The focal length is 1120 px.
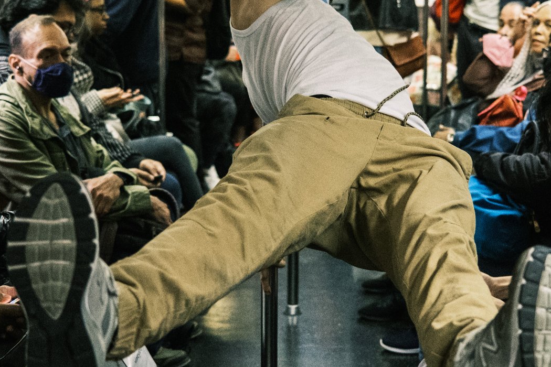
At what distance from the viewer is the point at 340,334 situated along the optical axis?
16.5ft

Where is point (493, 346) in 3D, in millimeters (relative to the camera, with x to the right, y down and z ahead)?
(379, 283, 1960)

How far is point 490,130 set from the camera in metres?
4.47

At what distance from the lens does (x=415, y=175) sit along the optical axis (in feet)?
8.86

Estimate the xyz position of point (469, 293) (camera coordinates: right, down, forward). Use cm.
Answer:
(39, 22, 229)

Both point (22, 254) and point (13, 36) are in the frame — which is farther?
point (13, 36)

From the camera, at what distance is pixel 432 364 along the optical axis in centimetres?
223

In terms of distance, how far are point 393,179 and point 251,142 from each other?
0.36 meters

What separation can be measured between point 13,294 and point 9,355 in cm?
21

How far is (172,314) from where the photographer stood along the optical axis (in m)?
2.24

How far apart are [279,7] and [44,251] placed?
1349 millimetres

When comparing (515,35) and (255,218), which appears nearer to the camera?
(255,218)

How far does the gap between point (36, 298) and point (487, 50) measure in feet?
13.0

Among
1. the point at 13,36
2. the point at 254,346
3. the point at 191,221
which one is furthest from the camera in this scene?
the point at 254,346

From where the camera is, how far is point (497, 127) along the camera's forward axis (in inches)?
176

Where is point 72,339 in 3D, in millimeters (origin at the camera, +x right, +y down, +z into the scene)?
(-351, 270, 1958)

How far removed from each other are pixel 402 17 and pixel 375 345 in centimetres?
233

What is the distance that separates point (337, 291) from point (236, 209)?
330 cm

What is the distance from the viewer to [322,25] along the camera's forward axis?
3.03 m

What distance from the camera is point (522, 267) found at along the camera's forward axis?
1.84m

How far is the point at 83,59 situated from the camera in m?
5.85

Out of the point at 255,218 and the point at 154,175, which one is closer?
the point at 255,218

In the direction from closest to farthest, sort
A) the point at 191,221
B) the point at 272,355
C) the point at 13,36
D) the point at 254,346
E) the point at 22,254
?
the point at 22,254, the point at 191,221, the point at 272,355, the point at 13,36, the point at 254,346
